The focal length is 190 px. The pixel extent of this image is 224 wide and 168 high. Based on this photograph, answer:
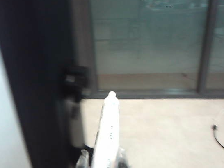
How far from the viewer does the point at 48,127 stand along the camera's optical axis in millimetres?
111

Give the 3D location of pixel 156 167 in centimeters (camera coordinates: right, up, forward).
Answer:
(27.0, -50.6, 112.2)

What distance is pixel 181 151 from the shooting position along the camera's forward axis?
122.2 centimetres

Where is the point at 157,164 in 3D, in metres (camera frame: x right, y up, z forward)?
(0.282, -0.495, 1.141)

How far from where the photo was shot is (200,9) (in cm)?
150.3

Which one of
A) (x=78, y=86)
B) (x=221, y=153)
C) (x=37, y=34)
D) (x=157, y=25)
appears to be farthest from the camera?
(x=157, y=25)

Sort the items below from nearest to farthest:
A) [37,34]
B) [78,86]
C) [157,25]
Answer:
[37,34] < [78,86] < [157,25]

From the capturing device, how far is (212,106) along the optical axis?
1722 mm

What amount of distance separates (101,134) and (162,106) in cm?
170.4

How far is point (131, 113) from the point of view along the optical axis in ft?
5.424

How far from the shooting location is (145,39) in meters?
1.639

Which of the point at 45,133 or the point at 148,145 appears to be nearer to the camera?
the point at 45,133

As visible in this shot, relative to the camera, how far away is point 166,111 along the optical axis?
5.462 feet

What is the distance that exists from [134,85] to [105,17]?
685 millimetres

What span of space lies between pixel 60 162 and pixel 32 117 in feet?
0.121

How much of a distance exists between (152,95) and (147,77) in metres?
0.198

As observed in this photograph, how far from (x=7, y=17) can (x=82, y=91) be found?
0.053 metres

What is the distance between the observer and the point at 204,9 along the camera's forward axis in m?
1.499

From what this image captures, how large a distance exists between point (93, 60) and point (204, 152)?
1.145m

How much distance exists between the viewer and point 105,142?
0.351 feet

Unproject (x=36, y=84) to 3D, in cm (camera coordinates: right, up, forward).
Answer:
(-3.9, 0.0, 9.9)

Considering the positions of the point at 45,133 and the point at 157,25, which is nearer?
the point at 45,133

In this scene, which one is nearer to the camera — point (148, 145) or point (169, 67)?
point (148, 145)
